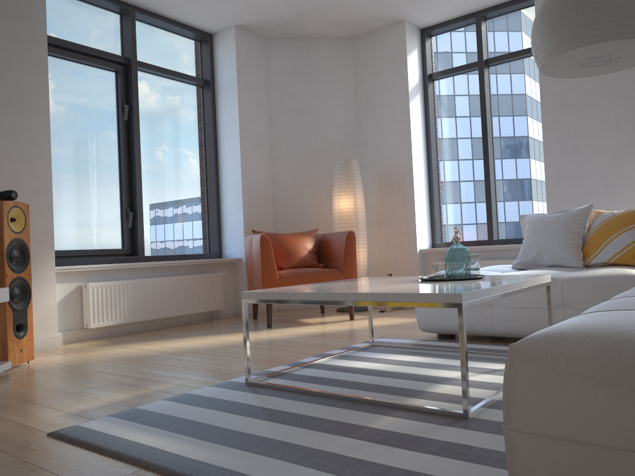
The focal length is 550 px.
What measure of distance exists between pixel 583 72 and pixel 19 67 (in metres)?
3.69

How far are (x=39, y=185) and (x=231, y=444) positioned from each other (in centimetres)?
304

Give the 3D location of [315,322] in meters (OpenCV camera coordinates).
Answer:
(-0.02, 0.74, 4.83)

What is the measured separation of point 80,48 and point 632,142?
4.70 metres

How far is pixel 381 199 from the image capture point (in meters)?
5.94

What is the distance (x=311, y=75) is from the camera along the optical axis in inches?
239

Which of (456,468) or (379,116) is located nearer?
(456,468)

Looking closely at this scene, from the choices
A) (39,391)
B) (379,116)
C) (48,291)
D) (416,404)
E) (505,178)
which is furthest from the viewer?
(379,116)

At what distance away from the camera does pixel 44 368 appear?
3280mm

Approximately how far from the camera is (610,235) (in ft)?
11.4

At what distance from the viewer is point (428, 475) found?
56.9 inches

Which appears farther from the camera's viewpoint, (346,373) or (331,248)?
(331,248)

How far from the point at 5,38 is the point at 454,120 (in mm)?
4203

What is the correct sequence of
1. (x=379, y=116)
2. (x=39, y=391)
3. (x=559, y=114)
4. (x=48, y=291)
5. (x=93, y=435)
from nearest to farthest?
(x=93, y=435), (x=39, y=391), (x=48, y=291), (x=559, y=114), (x=379, y=116)

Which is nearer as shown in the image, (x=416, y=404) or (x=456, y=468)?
(x=456, y=468)

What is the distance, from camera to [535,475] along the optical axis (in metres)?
1.08

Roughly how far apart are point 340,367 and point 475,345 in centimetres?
93

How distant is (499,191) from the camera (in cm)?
562

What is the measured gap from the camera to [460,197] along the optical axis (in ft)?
19.3

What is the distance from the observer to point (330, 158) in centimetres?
607

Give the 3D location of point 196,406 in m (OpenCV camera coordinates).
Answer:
(-0.49, 0.68, 2.23)

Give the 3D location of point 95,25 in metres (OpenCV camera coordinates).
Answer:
(-1.99, -1.92, 4.95)

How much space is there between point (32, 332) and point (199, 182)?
2678 millimetres
